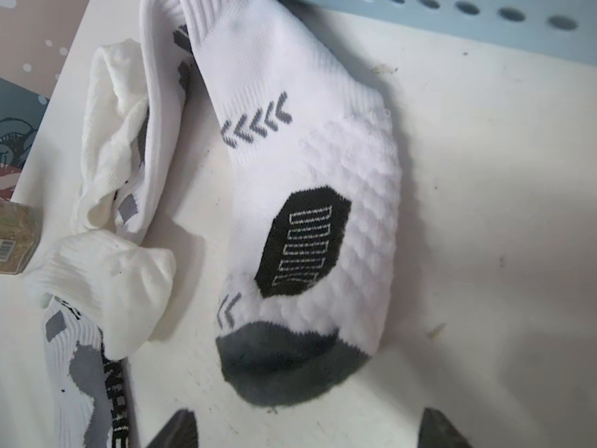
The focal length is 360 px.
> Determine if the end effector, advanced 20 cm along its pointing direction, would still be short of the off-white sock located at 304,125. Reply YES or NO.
NO
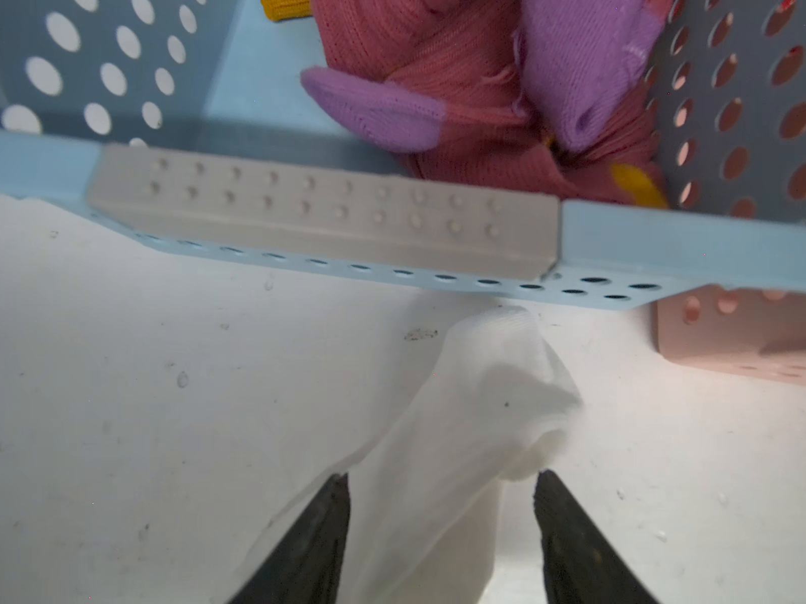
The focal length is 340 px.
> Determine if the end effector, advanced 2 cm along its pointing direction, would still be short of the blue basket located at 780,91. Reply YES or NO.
YES
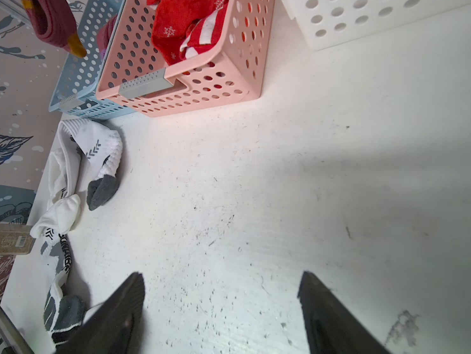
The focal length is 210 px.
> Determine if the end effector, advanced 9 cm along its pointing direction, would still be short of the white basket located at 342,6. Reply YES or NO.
YES
